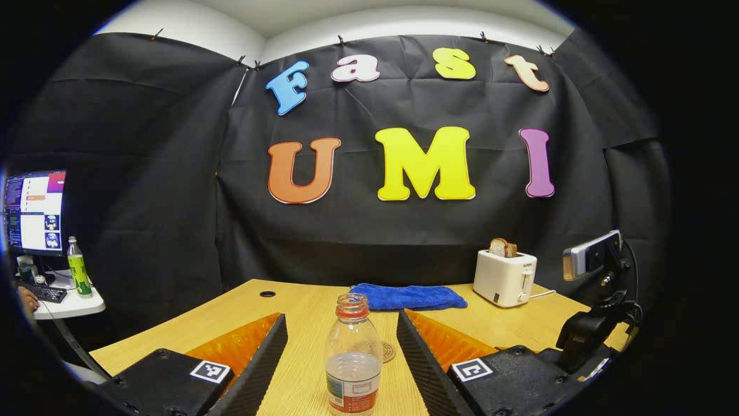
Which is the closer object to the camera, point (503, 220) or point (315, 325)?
point (315, 325)

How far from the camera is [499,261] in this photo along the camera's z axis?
0.489 meters

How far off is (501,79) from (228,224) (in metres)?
1.298

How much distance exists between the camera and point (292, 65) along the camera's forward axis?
83.7 centimetres

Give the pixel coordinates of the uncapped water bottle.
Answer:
(353, 359)

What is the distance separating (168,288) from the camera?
0.529 metres

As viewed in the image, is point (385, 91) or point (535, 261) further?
point (385, 91)

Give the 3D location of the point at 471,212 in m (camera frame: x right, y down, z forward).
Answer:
(0.318, 0.013, 0.649)

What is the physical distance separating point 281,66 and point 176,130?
59.6cm

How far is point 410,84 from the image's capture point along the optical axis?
0.712 metres

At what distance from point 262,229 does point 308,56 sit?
93.8 cm

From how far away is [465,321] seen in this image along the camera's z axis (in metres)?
0.413

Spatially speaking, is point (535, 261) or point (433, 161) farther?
point (433, 161)

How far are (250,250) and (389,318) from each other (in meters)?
0.597

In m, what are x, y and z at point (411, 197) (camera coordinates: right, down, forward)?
(0.127, -0.037, 0.679)

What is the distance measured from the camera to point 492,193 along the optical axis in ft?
2.121

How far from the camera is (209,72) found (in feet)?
2.316

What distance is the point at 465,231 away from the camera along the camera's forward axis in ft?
2.123
